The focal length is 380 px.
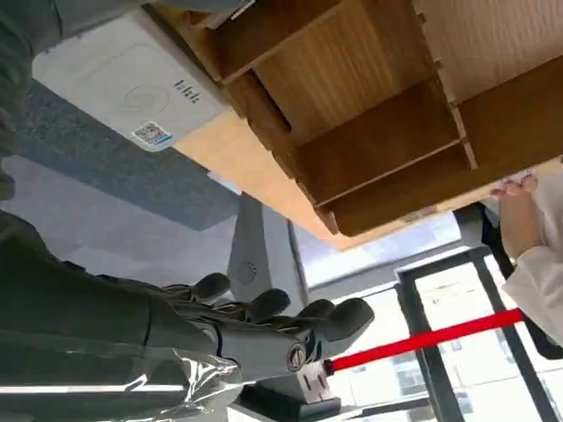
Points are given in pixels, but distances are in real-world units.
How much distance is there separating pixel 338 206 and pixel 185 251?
7.111 ft

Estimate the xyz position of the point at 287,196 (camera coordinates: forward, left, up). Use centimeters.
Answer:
(48.9, -0.7, 1.9)

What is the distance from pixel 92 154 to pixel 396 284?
271.7cm

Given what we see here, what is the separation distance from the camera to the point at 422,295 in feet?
10.91

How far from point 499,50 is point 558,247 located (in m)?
0.78

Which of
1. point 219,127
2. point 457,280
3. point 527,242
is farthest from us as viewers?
point 457,280

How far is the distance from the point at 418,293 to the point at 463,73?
338.0 cm

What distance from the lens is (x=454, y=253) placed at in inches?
126.99

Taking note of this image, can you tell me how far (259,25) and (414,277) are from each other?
3.47 m

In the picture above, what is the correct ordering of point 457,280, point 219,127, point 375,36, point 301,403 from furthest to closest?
1. point 457,280
2. point 301,403
3. point 219,127
4. point 375,36

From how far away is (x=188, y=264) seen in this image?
2.53 meters

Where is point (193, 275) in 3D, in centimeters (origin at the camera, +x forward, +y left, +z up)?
(273.5, 64.1, -46.7)

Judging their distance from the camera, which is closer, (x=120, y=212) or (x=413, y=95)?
(x=413, y=95)

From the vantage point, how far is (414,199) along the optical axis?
252 millimetres

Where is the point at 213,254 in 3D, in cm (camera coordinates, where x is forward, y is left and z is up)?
(246.6, 44.5, -28.3)

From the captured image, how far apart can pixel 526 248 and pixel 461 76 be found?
0.77 meters

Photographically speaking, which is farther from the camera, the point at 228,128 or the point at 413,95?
the point at 228,128

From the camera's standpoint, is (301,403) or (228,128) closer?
(228,128)

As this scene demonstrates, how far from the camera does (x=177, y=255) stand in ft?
7.82

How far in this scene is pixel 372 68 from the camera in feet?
0.79

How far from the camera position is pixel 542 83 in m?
0.24

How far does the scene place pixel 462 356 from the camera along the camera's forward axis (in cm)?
293.8

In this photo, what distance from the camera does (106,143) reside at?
1.40 m
